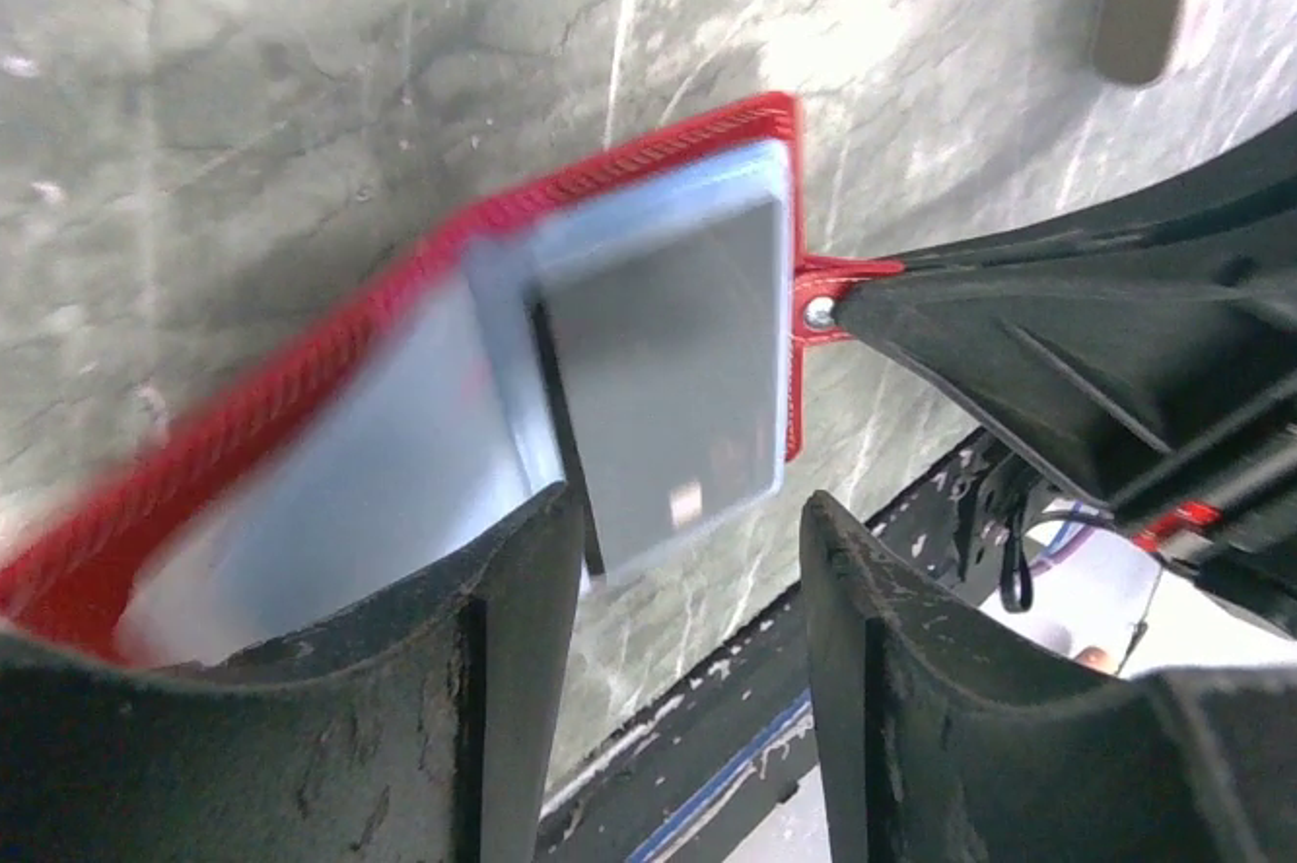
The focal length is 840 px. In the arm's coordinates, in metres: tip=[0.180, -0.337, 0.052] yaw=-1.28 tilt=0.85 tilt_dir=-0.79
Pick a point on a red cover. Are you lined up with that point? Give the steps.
Red cover: pixel (57, 586)
Going straight down, the gripper lands at: (588, 436)
Offset right in the image ≈ -0.085 m
Offset up in the image ≈ 0.003 m
Image right, in the arm's axes = (cos(yaw), sin(yaw)) = (cos(-1.28), sin(-1.28)) = (0.287, -0.958)
Image up, in the arm's axes = (-sin(yaw), cos(yaw)) = (0.958, 0.287)
Move = offset right × image right + offset up × image up = -0.085 × (0.287, -0.958) + 0.003 × (0.958, 0.287) = (-0.022, 0.082) m
New position = tip + move = (0.180, -0.337) + (-0.022, 0.082) = (0.158, -0.255) m
Distance to move = √((-0.022)² + 0.082²) = 0.085 m
Lined up (within 0.02 m)? 0.085 ≥ 0.02, so no
